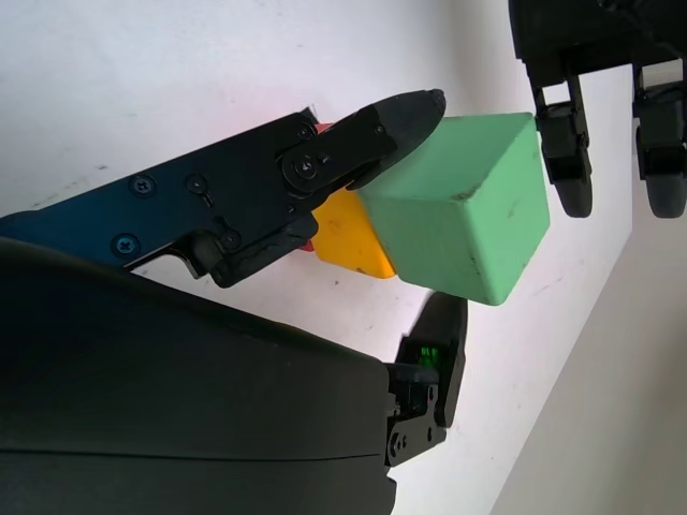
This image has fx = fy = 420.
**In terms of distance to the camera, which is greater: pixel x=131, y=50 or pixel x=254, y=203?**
pixel x=131, y=50

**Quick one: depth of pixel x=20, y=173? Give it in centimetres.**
16.2

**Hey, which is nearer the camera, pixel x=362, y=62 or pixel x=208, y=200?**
pixel x=208, y=200

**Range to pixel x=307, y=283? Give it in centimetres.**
27.7

